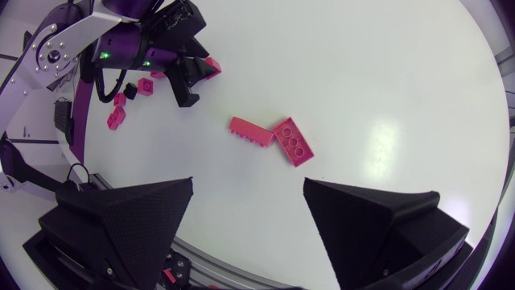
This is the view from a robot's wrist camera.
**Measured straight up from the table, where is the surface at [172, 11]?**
162 millimeters

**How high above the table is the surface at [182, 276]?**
50 millimeters

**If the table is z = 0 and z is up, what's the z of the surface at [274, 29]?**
0 millimeters

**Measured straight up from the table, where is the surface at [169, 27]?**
155 millimeters

